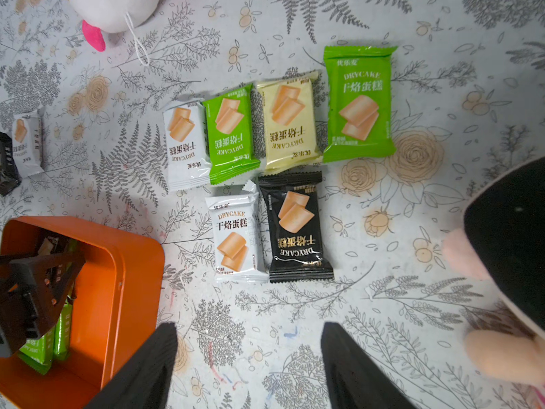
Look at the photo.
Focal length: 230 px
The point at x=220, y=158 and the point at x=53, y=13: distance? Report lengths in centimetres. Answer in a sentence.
It comes to 36.4 centimetres.
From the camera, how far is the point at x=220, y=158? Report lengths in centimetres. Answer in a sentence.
It's roughly 21.3 centimetres from the lens.
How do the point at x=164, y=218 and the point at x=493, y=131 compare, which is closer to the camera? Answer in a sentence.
The point at x=493, y=131 is closer to the camera.
